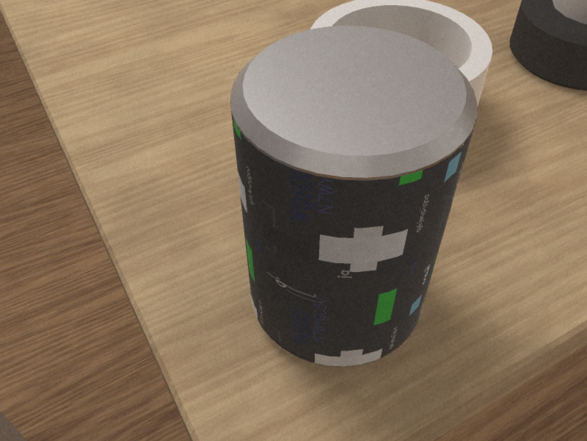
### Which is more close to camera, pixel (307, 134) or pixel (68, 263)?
pixel (307, 134)

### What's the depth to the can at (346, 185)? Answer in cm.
15.0cm

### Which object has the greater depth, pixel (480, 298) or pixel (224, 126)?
pixel (224, 126)

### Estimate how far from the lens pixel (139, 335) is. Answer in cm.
131.2cm

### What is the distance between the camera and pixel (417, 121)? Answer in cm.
15.7cm

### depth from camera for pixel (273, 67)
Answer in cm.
17.5cm

